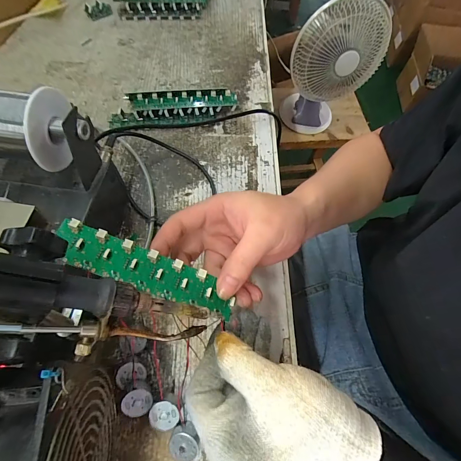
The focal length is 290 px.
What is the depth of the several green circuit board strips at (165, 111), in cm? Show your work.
Endpoints: (112, 114), (237, 105)
Real span ≈ 17.0 cm
Span in pixels = √((237 - 112)² + (114 - 105)²) = 125 px
Depth = focal length · real span / span in pixels = 290 · 17.0 / 125 = 39.4 cm
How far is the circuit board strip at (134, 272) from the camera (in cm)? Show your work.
Endpoints: (55, 232), (234, 302)
Real span ≈ 14.2 cm
Span in pixels = √((234 - 55)² + (302 - 232)²) = 192 px
Depth = focal length · real span / span in pixels = 290 · 14.2 / 192 = 21.4 cm
